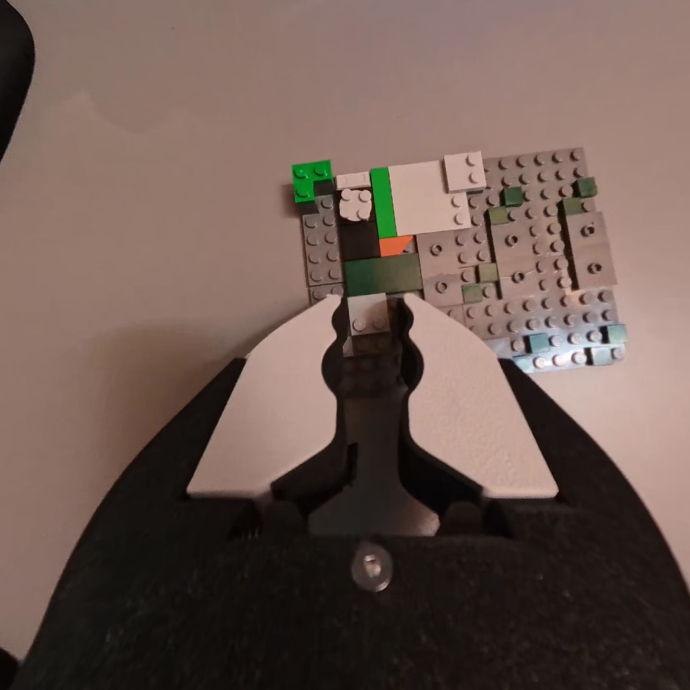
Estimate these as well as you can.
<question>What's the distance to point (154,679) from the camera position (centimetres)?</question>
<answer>4.5 cm.</answer>
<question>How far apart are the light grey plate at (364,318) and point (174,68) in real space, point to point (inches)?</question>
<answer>6.1 in.</answer>
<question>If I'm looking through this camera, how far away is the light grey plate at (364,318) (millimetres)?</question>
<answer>144 mm.</answer>
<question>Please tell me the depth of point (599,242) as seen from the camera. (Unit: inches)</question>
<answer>5.4 in.</answer>
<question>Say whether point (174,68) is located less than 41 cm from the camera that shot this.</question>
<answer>Yes.</answer>
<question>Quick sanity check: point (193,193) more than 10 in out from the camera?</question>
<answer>No.</answer>
